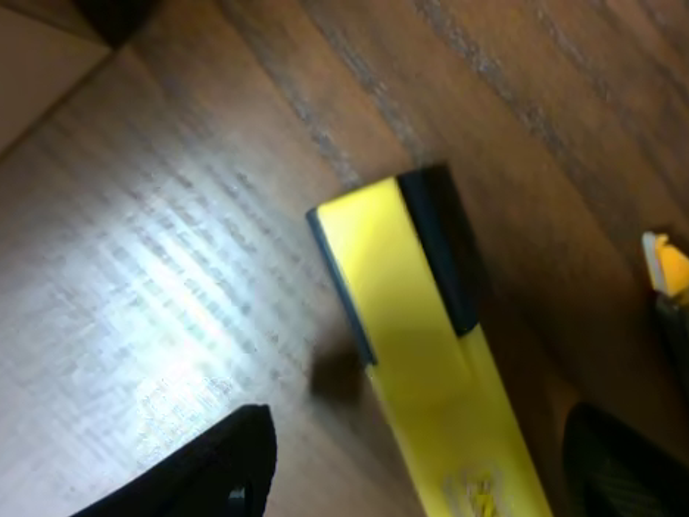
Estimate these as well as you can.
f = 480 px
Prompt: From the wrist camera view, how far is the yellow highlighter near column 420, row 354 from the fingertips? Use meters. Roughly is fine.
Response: 0.02 m

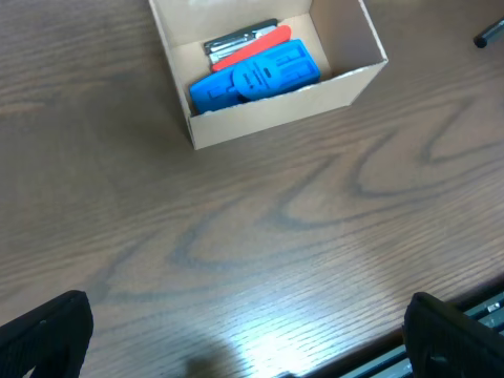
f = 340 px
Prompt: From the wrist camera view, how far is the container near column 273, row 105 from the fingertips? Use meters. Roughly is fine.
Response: 0.25 m

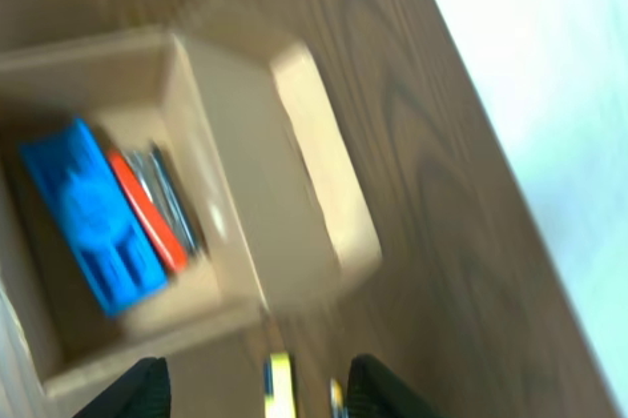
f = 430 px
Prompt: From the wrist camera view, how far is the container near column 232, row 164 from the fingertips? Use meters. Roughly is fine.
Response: 0.21 m

